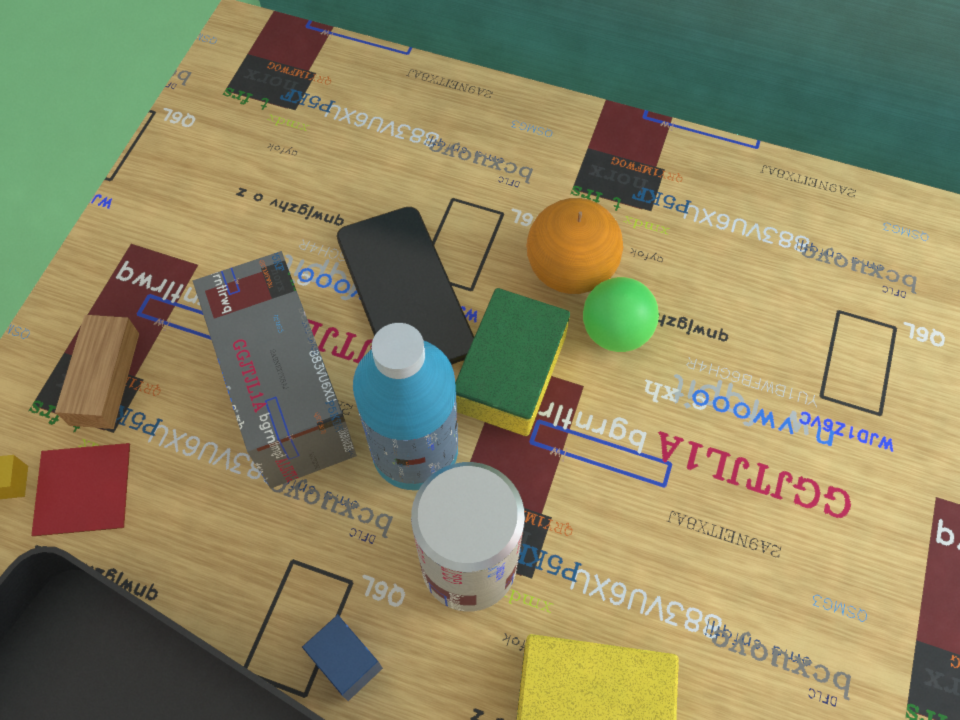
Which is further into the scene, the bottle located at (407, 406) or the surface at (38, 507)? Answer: The surface at (38, 507)
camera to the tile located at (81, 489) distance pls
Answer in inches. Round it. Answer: Roughly 26 inches
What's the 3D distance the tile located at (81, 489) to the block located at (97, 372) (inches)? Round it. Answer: Roughly 3 inches
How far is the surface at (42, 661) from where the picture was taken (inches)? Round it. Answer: Roughly 24 inches
